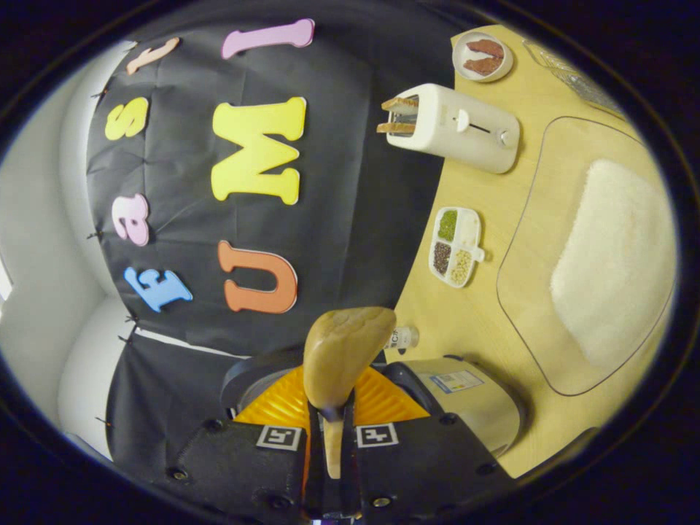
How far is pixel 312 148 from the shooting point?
0.558 meters

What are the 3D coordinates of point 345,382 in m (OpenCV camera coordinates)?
(0.000, 0.058, 0.087)

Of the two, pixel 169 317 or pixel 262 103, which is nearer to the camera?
pixel 262 103

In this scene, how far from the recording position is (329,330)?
88 mm

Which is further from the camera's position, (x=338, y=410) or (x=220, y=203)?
(x=220, y=203)

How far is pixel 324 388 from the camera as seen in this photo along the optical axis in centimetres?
8.5

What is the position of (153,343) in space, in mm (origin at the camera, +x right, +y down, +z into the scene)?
(-895, 429, 721)

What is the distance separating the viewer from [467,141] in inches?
9.59

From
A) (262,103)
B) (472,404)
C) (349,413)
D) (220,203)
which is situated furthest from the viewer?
(220,203)

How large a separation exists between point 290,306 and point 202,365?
52.7 centimetres

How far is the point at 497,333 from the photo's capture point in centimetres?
29.3

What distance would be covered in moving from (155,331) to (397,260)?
1.145 m

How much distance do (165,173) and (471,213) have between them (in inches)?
36.14

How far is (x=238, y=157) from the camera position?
56.7 cm

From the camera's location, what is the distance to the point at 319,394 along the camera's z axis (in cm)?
8.5

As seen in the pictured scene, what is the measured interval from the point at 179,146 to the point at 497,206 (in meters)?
0.896

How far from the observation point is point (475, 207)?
390 mm
